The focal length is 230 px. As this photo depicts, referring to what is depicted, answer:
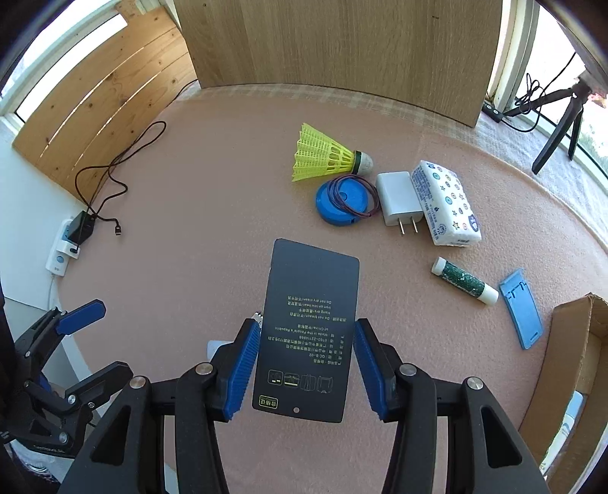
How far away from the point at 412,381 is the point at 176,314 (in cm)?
23.5

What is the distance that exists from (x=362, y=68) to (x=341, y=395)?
1.264ft

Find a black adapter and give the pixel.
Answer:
[82,228]

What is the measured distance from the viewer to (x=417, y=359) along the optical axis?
0.169m

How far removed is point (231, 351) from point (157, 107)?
60.1 centimetres

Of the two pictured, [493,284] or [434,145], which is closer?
[493,284]

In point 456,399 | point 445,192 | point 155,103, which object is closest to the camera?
point 456,399

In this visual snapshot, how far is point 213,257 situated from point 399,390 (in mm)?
217

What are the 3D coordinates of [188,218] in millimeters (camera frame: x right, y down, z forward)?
(-144, -56, 260)

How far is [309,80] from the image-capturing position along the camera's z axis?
0.303m

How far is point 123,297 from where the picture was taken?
0.805ft

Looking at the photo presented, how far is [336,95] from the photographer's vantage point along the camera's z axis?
0.291 metres

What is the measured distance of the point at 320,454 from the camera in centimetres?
15.6

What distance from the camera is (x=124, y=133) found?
344mm

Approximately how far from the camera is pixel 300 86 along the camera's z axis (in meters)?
0.315

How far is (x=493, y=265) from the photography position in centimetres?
17.7

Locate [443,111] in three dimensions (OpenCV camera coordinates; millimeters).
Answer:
(199, -220, 241)

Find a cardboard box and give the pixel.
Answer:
[570,365]

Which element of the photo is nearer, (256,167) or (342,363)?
(342,363)

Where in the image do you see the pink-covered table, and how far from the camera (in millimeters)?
(213, 182), 270 millimeters
